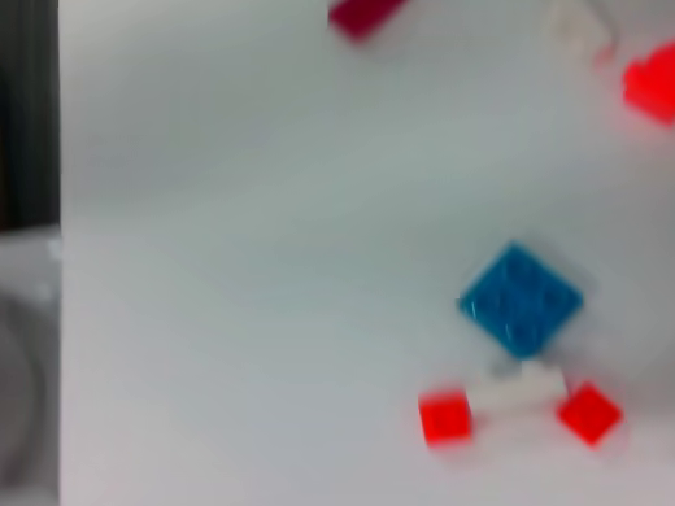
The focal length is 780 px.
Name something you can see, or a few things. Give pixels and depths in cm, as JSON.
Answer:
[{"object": "blue block", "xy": [519, 299], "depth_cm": 27.0}]

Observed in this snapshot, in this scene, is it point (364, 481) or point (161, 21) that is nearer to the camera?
point (364, 481)

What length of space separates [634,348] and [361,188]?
0.112m

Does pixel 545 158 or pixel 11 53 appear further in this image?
pixel 11 53

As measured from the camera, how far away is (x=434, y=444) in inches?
10.66

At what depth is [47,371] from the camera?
72.7 cm

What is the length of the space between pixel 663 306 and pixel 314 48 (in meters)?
0.164

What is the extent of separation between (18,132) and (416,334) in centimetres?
104.0

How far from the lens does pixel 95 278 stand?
0.309 metres

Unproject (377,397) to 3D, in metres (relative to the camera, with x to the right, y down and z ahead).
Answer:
(0.014, 0.051, 0.278)

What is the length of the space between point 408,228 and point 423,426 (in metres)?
0.072

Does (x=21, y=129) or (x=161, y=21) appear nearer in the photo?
(x=161, y=21)

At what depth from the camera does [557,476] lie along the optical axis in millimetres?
262

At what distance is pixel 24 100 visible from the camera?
3.882ft

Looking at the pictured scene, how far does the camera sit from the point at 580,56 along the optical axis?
0.291 metres

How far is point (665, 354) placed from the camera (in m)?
0.265

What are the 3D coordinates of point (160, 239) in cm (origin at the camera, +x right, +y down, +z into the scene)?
(-6.9, -0.5, 30.9)

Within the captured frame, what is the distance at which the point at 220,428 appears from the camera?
0.285 meters
